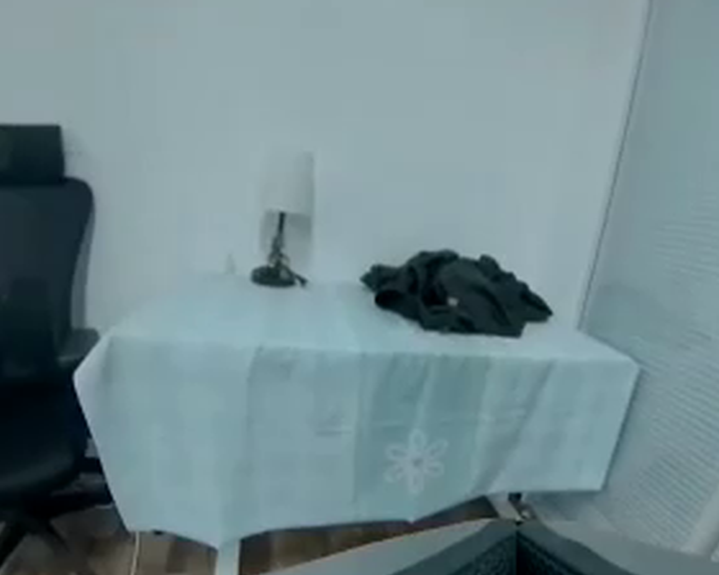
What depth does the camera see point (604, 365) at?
approximately 84.1 cm
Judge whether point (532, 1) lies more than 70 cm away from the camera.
yes
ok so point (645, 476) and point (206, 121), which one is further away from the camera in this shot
point (206, 121)
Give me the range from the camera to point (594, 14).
approximately 113.5 cm
